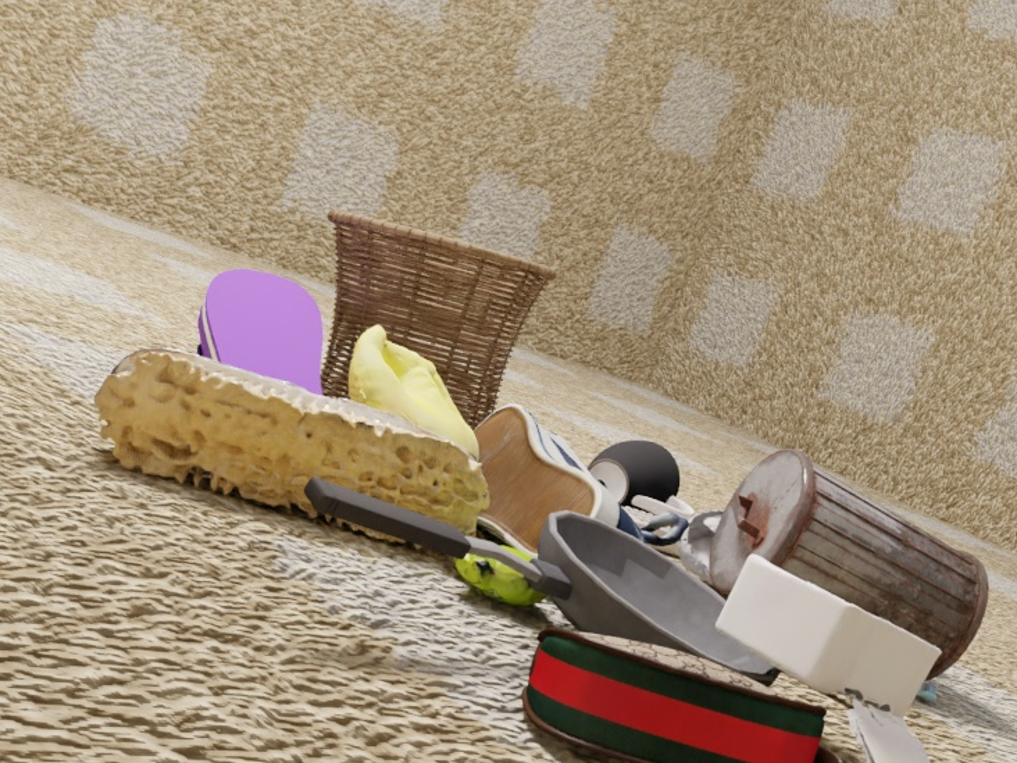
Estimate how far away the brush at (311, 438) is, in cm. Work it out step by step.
Edge pixels: (95, 395), (488, 500)
True size parallel to the image plane ~ 27.8 cm
Size in the image = sqrt((488 - 95)**2 + (500 - 395)**2) = 407 px
Focal length ~ 1270 px
Distance = focal length * true size / size in the image = 1270 * 27.8 / 407 = 86.7 cm
